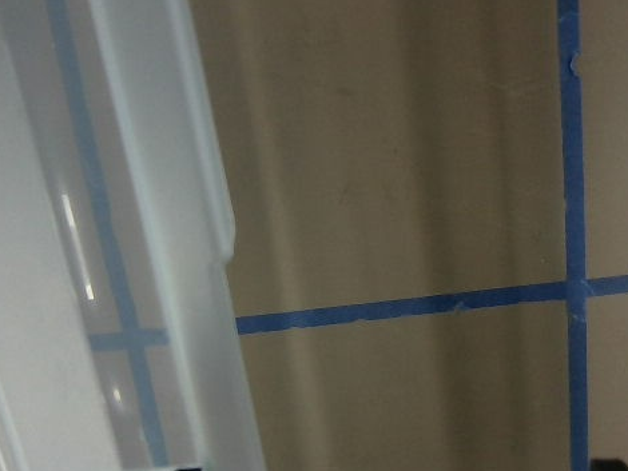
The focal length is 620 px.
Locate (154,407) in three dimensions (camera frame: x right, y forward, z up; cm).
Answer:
(-8.9, 34.9, -9.6)

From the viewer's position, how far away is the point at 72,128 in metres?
0.313

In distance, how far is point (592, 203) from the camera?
0.306 meters

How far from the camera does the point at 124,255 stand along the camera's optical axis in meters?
0.328

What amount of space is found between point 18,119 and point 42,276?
81 mm

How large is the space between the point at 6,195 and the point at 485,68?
24.6 centimetres

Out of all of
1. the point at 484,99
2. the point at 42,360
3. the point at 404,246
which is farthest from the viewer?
the point at 42,360

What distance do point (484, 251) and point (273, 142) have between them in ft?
0.399

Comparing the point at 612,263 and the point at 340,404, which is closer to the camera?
the point at 612,263

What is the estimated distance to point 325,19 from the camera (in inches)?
11.55

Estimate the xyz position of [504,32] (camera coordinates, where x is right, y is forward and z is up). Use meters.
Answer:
(0.090, 0.289, 0.096)

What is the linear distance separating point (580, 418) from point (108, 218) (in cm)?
27.8

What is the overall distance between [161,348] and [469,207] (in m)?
0.181

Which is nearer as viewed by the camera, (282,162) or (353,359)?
(282,162)

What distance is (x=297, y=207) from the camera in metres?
0.317

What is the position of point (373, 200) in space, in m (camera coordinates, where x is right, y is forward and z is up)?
(0.030, 0.313, 0.018)

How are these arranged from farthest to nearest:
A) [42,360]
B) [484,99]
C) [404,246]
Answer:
[42,360] > [404,246] > [484,99]

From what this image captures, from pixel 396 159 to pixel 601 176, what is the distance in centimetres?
10.4

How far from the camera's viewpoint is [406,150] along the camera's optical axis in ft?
1.004

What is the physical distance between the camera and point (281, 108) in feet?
1.000

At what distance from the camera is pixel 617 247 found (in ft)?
1.019

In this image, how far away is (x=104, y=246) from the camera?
32.8cm

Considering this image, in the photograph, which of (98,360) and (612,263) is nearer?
(612,263)
